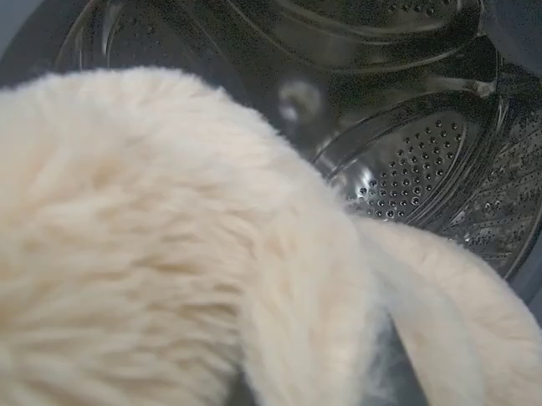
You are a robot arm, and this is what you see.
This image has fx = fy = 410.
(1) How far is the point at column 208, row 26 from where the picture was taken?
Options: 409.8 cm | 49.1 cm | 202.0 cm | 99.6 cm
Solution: 49.1 cm
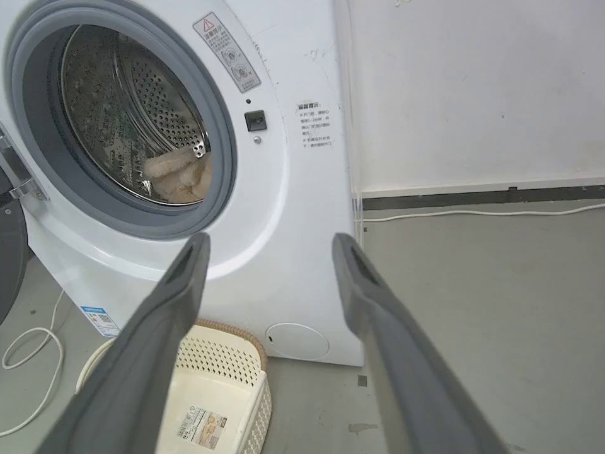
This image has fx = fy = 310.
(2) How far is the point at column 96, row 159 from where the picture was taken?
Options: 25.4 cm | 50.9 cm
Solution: 50.9 cm
